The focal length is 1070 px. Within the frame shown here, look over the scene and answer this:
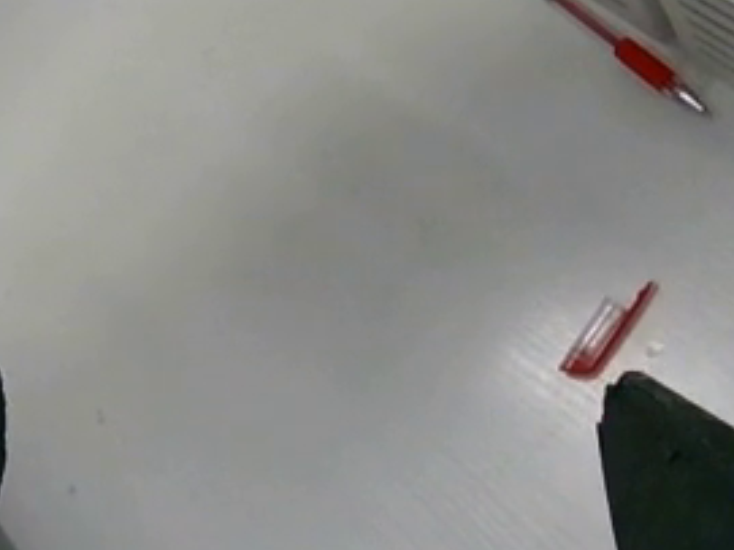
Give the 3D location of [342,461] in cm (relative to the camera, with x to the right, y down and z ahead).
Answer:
(-1.1, 8.3, 47.6)

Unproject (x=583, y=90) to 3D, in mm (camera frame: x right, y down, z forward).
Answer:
(96, -82, 475)

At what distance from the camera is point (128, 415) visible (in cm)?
54.7

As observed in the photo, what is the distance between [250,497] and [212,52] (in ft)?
0.83

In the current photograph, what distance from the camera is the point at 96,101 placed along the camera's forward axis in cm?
63.7

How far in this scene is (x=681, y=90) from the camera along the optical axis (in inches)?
17.64

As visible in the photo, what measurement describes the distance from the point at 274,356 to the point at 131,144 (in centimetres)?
17.6

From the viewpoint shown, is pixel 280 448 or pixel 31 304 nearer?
pixel 280 448

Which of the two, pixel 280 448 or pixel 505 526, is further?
pixel 280 448

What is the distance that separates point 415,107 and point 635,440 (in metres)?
0.40

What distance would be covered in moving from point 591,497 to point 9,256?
383mm

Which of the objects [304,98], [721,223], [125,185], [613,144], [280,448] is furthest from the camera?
[125,185]

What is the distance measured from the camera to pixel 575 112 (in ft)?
1.55

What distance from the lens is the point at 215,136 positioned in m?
0.58

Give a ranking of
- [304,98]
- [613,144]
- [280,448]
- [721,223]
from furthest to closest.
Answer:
[304,98] → [280,448] → [613,144] → [721,223]

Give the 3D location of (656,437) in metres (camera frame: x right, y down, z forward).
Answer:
(0.033, 0.019, 0.123)

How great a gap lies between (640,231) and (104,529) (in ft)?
0.98

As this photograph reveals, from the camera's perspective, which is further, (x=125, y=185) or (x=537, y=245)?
(x=125, y=185)

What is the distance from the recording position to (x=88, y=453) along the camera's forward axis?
1.813 ft

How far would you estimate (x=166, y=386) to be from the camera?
541 mm

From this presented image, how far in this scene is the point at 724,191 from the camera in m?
0.43

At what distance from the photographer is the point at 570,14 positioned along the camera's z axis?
1.607 ft

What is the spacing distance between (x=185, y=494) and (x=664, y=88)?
11.39 inches
